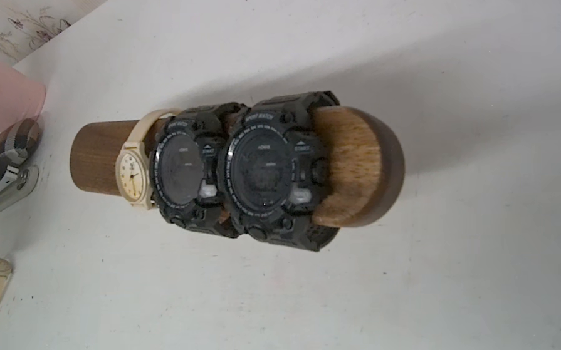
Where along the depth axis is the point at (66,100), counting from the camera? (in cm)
55.9 cm.

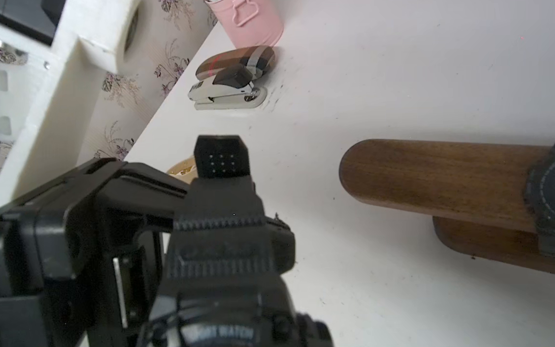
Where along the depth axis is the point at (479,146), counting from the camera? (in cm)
25.3 cm.

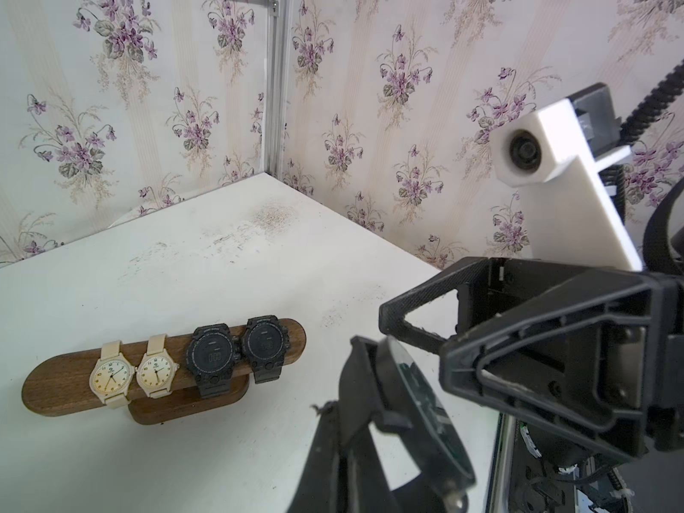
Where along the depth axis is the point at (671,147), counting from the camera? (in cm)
44.2 cm.

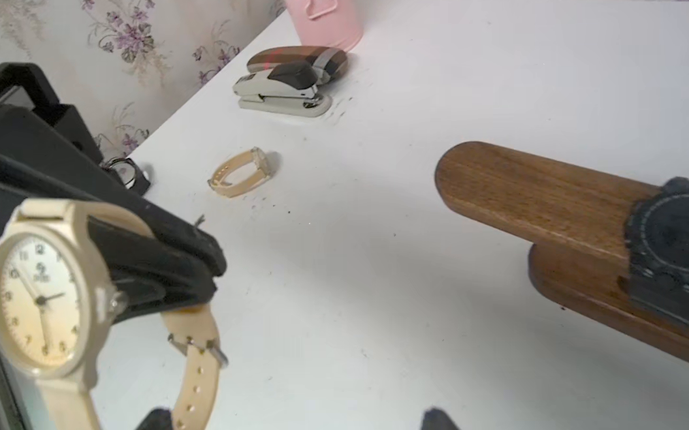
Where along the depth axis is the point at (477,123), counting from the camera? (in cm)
46.4 cm.

